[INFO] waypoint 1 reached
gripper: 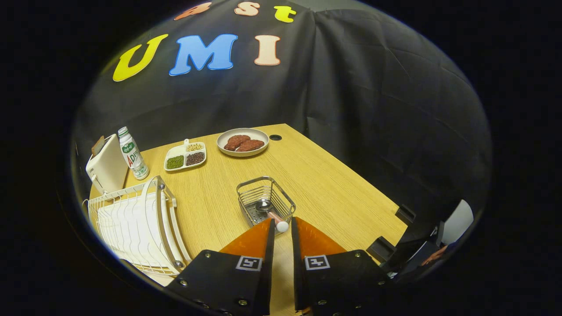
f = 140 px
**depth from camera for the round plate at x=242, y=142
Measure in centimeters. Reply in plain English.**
Measured from the camera, the round plate at x=242, y=142 is 53 centimetres away.

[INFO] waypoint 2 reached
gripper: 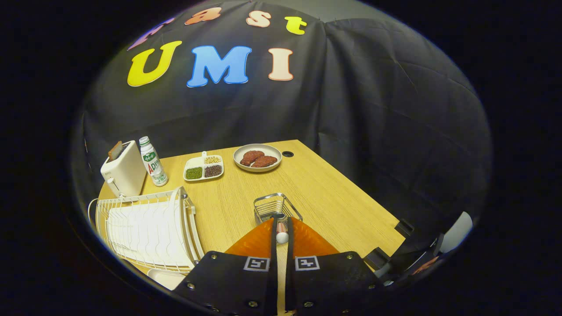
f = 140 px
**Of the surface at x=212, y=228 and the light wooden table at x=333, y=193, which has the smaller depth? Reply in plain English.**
Of the surface at x=212, y=228 and the light wooden table at x=333, y=193, the one in front from the camera's view is the surface at x=212, y=228.

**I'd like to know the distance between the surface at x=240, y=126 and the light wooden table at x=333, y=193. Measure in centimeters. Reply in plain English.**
Measured in 3D, the distance from the surface at x=240, y=126 to the light wooden table at x=333, y=193 is 66 centimetres.

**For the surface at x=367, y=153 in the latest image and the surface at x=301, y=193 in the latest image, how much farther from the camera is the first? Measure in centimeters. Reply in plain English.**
The camera's distance to the surface at x=367, y=153 in the latest image is greater than its distance to the surface at x=301, y=193 in the latest image by 35 centimetres.

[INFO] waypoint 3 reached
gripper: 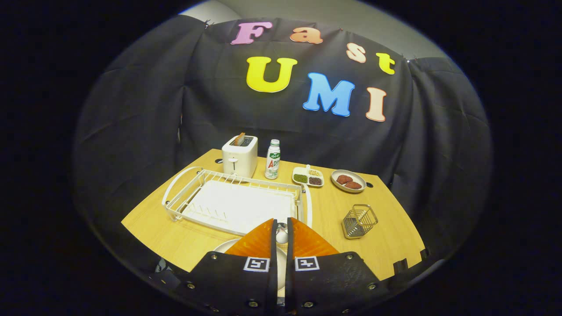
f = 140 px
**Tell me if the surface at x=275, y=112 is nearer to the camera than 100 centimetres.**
yes

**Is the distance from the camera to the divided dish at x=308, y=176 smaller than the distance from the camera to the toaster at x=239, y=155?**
no

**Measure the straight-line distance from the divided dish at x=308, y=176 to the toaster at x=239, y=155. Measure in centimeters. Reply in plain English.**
Straight-line distance, the divided dish at x=308, y=176 to the toaster at x=239, y=155: 36 centimetres.

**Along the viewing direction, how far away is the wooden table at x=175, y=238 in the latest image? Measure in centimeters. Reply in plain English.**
The range from the camera to the wooden table at x=175, y=238 in the latest image is 26 centimetres.

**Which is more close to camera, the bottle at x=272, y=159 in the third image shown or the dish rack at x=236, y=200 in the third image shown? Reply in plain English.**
For the bottle at x=272, y=159 in the third image shown versus the dish rack at x=236, y=200 in the third image shown, closer to the camera is the dish rack.

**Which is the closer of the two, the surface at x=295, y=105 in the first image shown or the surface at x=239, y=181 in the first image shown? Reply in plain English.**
Comparing the surface at x=295, y=105 in the first image shown with the surface at x=239, y=181 in the first image shown, the nearer to the camera is the surface at x=239, y=181 in the first image shown.

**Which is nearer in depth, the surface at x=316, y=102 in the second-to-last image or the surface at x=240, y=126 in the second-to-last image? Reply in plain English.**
Of the two, the surface at x=316, y=102 in the second-to-last image and the surface at x=240, y=126 in the second-to-last image, the one nearest the camera is the surface at x=240, y=126 in the second-to-last image.

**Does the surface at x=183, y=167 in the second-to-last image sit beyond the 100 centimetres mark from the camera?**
no

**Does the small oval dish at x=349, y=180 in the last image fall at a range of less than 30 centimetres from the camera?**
no

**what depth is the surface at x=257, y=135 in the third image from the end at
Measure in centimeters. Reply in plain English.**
In camera coordinates, the surface at x=257, y=135 in the third image from the end has a depth of 58 centimetres.

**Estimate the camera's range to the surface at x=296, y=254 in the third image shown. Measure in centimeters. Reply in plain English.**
The range from the camera to the surface at x=296, y=254 in the third image shown is 7 centimetres.

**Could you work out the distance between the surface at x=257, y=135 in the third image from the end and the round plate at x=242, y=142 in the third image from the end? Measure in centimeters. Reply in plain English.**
The surface at x=257, y=135 in the third image from the end and the round plate at x=242, y=142 in the third image from the end sit about 8 centimetres from each other.

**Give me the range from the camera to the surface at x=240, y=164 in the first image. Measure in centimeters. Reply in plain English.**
The surface at x=240, y=164 in the first image sits 44 centimetres from the camera.

